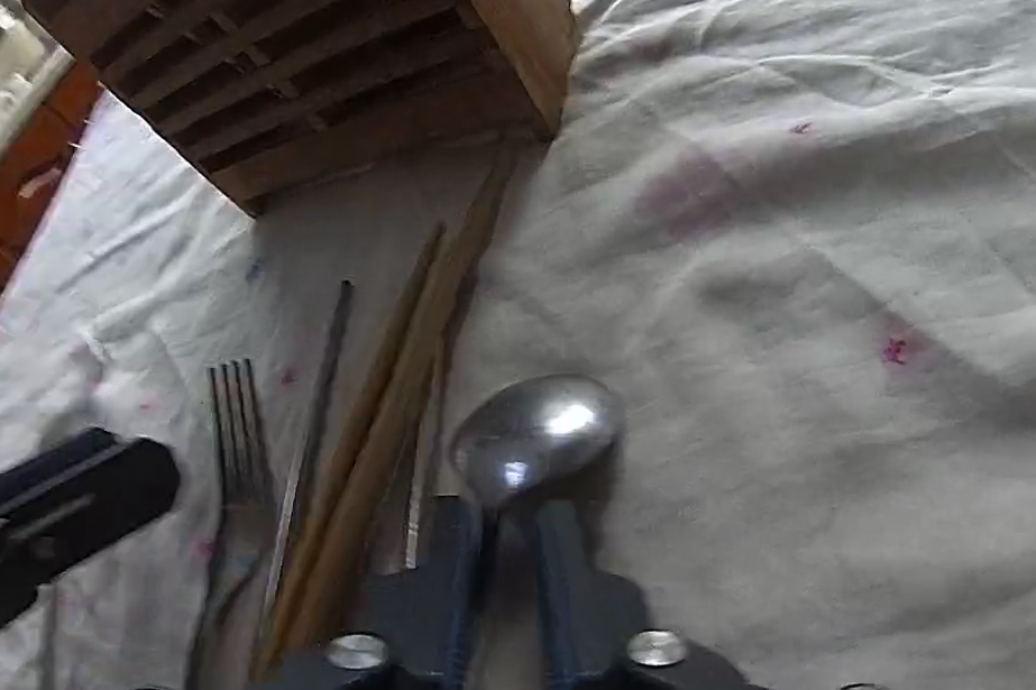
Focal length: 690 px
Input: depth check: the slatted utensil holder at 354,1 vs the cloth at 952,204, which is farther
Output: slatted utensil holder
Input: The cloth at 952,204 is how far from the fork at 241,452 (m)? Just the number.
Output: 0.175
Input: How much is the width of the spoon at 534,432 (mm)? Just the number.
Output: 33
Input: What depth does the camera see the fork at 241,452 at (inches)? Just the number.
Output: 6.7
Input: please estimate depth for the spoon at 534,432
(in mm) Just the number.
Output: 127
